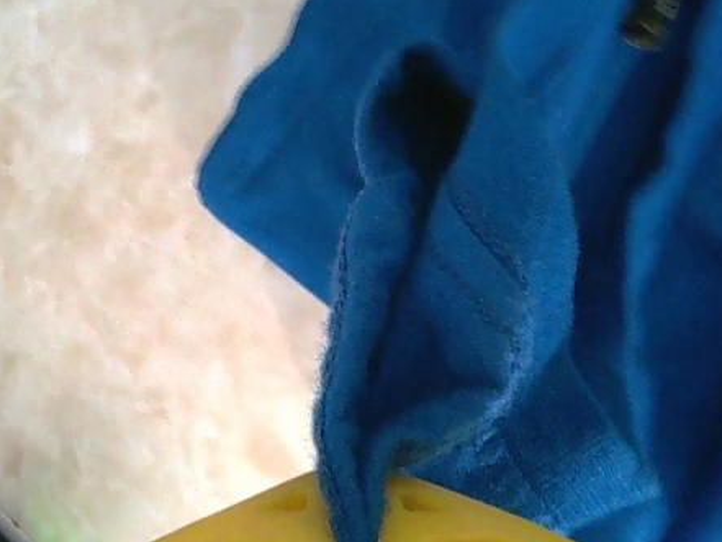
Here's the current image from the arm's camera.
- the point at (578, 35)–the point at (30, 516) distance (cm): 30
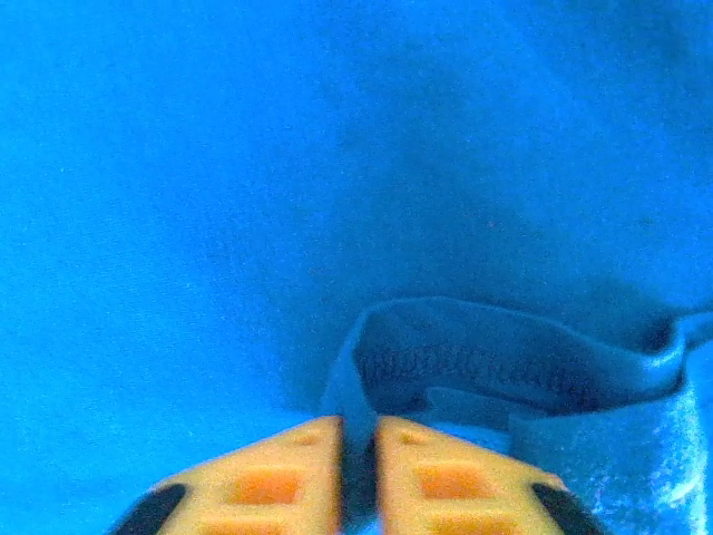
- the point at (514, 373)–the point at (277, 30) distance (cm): 9
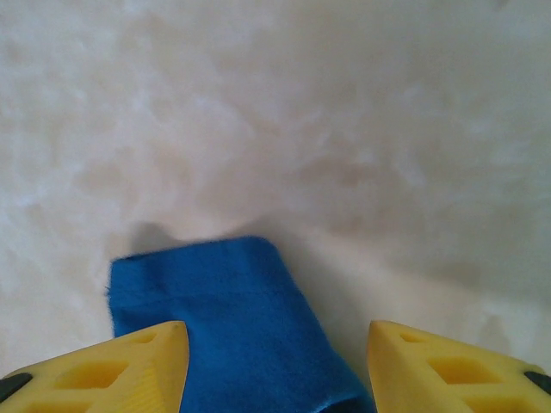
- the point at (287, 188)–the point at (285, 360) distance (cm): 6
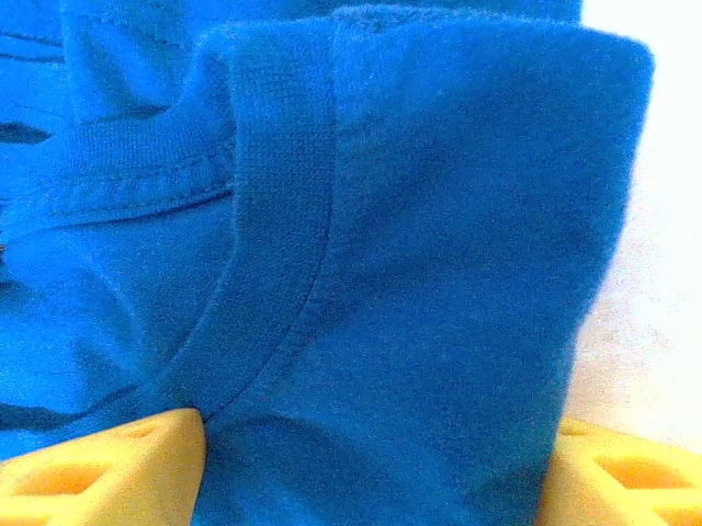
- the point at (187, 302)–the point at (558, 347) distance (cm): 7
